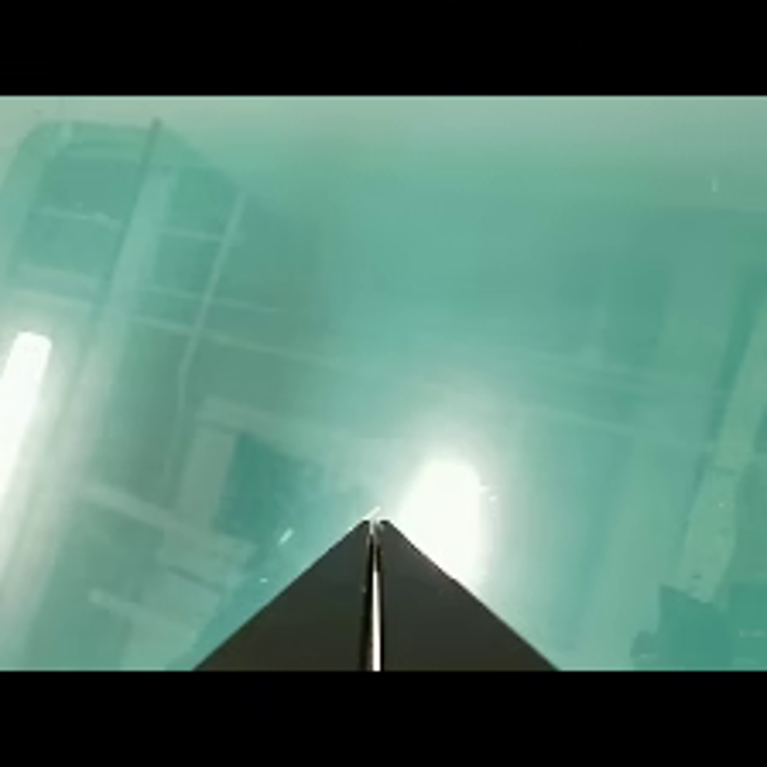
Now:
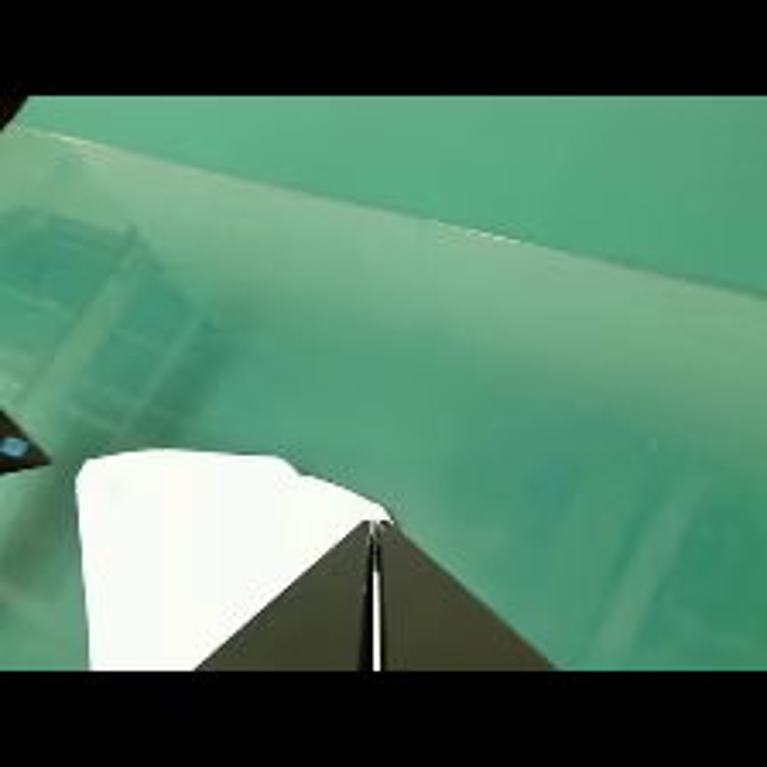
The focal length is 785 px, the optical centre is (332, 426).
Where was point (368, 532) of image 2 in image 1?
on the gripper
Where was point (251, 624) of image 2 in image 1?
on the gripper
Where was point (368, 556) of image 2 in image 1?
on the gripper
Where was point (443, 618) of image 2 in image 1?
on the gripper
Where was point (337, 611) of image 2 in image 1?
on the gripper
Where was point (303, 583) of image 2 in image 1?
on the gripper
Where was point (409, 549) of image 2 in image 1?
on the gripper
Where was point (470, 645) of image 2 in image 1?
on the gripper
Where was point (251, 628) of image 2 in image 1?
on the gripper
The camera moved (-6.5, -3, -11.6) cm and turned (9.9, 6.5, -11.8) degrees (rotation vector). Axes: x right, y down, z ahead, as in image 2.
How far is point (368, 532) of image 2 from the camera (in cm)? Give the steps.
Match in image 1: it moves with the camera, so can't triangulate
Depth ≈ 15.9 cm
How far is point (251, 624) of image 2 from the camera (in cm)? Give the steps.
Match in image 1: it moves with the camera, so can't triangulate
Depth ≈ 11.7 cm
